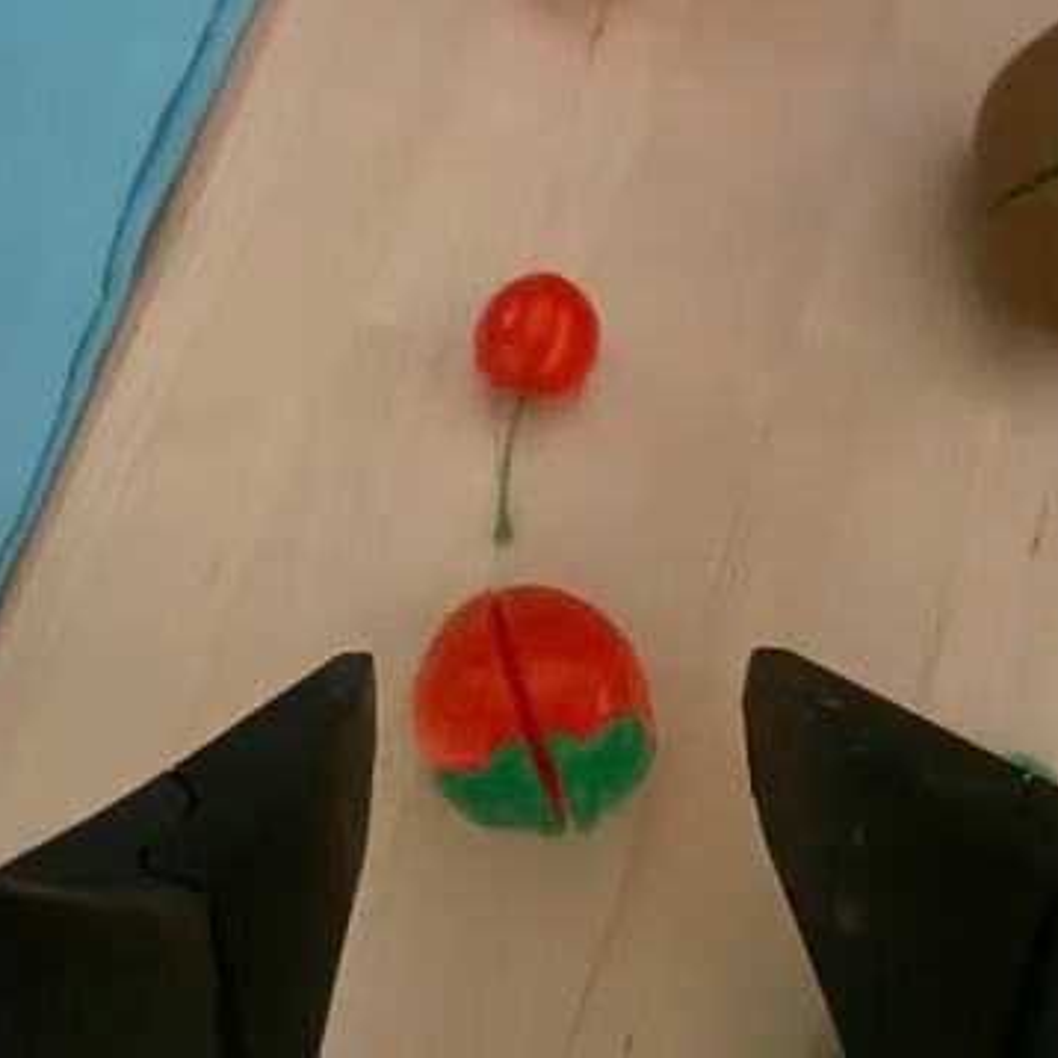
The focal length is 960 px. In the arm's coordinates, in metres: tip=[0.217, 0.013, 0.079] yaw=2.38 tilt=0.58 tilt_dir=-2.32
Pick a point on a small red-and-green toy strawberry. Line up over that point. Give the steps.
Small red-and-green toy strawberry: at (530, 707)
Where the gripper would land: (516, 721)
Error right in the image ≈ 0.002 m
Error up in the image ≈ 0.002 m
Image right, in the arm's axes = (cos(yaw), sin(yaw)) = (cos(2.38), sin(2.38)) = (-0.724, 0.690)
Image up, in the arm's axes = (-sin(yaw), cos(yaw)) = (-0.690, -0.724)
Move = error right × image right + error up × image up = 0.002 × (-0.724, 0.690) + 0.002 × (-0.690, -0.724) = (-0.003, 0.000) m
Goal = tip + move = (0.217, 0.013) + (-0.003, 0.000) = (0.214, 0.013) m
Distance to move = √((-0.003)² + 0.000²) = 0.003 m
Lined up already (within 0.02 m)? 0.003 < 0.02, so yes
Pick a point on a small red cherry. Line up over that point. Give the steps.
Small red cherry: at (536, 332)
Where the gripper would land: (516, 721)
Error right in the image ≈ 0.005 m
Error up in the image ≈ 0.077 m
Image right, in the arm's axes = (cos(yaw), sin(yaw)) = (cos(2.38), sin(2.38)) = (-0.724, 0.690)
Image up, in the arm's axes = (-sin(yaw), cos(yaw)) = (-0.690, -0.724)
Move = error right × image right + error up × image up = 0.005 × (-0.724, 0.690) + 0.077 × (-0.690, -0.724) = (-0.057, -0.052) m
Goal = tip + move = (0.217, 0.013) + (-0.057, -0.052) = (0.160, -0.039) m
Distance to move = √((-0.057)² + (-0.052)²) = 0.077 m
Lined up already (within 0.02 m)? 0.077 ≥ 0.02, so no
